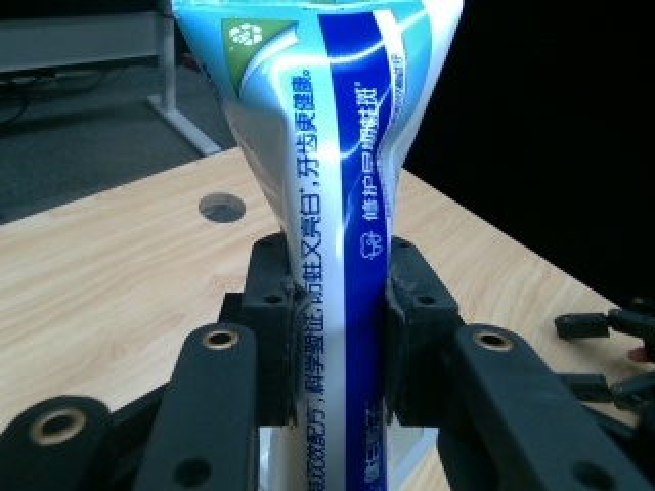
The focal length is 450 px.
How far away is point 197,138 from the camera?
5.313 feet

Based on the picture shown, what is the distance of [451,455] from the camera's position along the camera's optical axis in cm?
7.6

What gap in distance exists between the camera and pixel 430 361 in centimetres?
8.0

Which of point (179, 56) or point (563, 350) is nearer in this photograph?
point (563, 350)

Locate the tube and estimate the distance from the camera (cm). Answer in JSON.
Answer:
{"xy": [334, 174], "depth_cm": 7.8}

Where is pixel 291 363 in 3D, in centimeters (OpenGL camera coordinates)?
(-0.7, -2.1, -8.0)

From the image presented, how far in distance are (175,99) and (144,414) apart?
1.823 m

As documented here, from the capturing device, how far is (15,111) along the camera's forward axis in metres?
1.514

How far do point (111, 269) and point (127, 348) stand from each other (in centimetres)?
8.4

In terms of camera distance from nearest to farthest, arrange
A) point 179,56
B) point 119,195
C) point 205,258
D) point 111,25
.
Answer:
point 205,258, point 119,195, point 111,25, point 179,56

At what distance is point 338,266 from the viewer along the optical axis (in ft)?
0.268

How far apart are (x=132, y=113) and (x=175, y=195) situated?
4.705ft

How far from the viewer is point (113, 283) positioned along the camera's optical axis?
1.181 feet

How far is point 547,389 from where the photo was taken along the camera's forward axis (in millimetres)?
63

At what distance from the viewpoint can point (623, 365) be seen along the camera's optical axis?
430 mm

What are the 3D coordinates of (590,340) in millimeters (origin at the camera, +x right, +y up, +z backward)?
(248, -90, -444)

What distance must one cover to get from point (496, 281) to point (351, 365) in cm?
42.5
